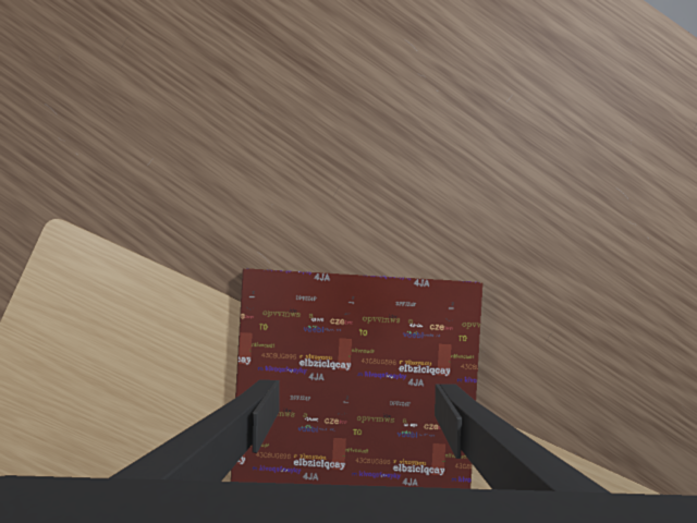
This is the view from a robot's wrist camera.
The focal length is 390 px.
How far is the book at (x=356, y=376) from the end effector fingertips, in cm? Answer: ~9.8 cm
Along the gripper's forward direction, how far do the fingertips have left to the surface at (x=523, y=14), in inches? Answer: ~4.3 in
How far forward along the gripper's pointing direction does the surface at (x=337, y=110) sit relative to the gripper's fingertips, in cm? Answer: ~10.6 cm
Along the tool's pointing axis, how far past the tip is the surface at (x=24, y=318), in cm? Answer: ~9.9 cm
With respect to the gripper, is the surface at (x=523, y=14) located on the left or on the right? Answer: right
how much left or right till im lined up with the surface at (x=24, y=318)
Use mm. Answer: 214 mm to the left
